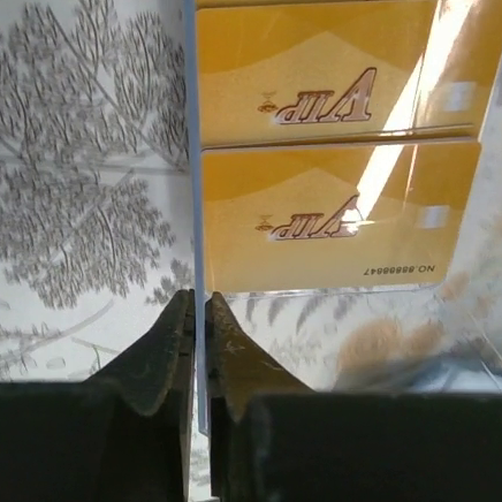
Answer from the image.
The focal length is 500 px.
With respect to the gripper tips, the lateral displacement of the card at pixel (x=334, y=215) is 2.0 in right.
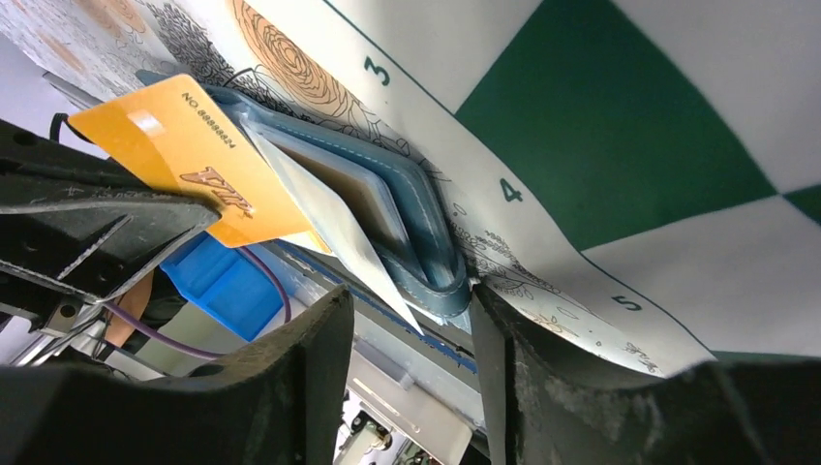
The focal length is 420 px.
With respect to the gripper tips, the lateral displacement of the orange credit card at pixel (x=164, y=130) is 3.5 in left.
